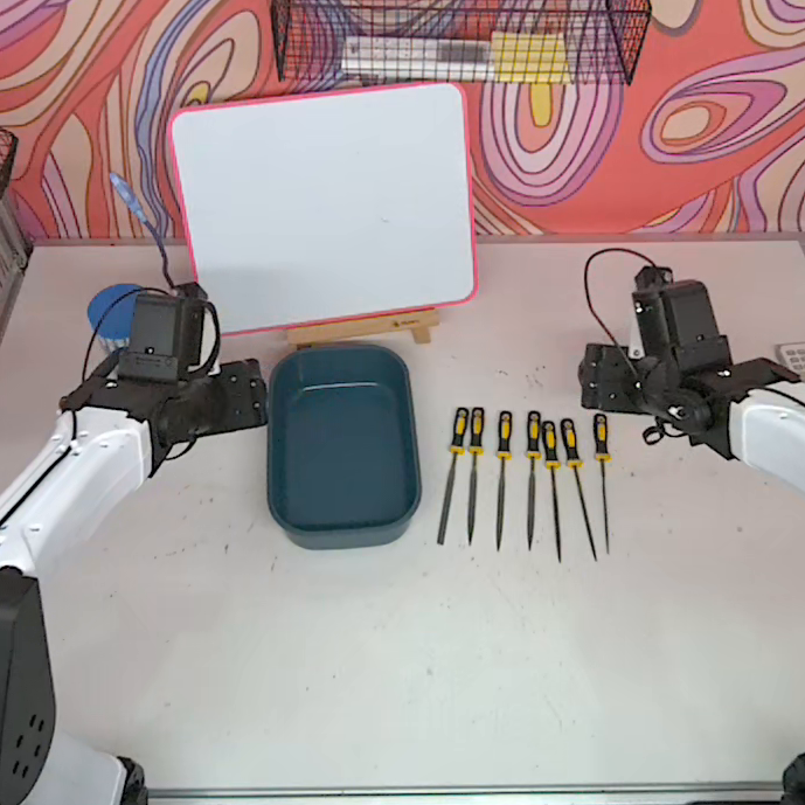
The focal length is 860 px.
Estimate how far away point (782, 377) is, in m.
0.661
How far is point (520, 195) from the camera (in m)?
1.210
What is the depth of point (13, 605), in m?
0.440
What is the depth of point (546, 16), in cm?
101.7
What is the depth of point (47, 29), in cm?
101.0
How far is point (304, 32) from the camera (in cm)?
102.2
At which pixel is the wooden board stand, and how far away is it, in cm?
(421, 325), 108.5 cm
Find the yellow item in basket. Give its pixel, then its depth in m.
(509, 50), 0.923 m
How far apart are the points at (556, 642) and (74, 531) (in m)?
0.542
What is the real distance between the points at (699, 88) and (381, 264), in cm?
46.3
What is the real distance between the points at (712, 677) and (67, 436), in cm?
66.7
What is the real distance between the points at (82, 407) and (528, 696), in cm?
51.9
